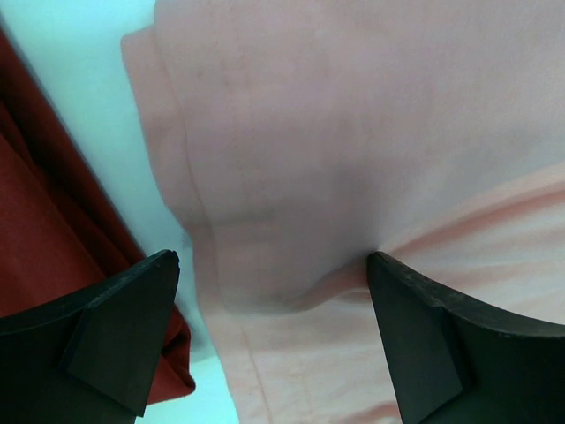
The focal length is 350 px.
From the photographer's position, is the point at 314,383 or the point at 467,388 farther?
the point at 314,383

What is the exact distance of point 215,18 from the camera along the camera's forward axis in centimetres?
11.6

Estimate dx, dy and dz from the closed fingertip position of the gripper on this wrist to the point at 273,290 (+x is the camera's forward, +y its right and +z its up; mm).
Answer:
(12, 0, -18)

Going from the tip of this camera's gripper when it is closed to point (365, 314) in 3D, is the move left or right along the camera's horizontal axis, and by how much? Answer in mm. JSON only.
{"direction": "right", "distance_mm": 45}

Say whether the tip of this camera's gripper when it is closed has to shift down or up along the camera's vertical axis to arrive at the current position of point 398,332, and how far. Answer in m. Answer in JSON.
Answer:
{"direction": "down", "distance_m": 0.020}

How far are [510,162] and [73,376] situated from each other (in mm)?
157

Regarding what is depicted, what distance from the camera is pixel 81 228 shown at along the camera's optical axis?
139mm

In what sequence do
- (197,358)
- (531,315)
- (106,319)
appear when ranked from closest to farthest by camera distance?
(106,319) → (531,315) → (197,358)

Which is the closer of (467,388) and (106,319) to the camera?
(467,388)

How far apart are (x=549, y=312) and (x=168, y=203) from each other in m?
0.180

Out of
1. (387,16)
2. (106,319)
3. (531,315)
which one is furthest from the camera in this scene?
(531,315)

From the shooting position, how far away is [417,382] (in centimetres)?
9.4

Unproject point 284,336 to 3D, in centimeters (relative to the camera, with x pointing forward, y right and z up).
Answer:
(18.0, 0.0, -6.2)

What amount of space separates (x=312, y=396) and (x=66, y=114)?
188mm

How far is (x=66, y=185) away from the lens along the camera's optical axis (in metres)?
0.138

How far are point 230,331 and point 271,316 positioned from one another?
0.080ft

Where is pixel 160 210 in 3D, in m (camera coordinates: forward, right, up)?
(0.150, -0.054, 0.003)

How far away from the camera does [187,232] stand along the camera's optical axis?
0.505 feet

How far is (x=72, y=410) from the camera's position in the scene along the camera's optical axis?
78 mm

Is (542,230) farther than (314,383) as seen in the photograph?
No

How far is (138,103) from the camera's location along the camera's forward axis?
131 millimetres

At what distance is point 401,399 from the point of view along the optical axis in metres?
0.107

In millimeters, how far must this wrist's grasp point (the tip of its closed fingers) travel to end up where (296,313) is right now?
39

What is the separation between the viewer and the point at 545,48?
11.4 centimetres

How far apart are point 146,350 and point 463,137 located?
0.450 ft

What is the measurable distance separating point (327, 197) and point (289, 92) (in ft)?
0.143

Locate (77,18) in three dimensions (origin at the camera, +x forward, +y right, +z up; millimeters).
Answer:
(120, -73, 70)
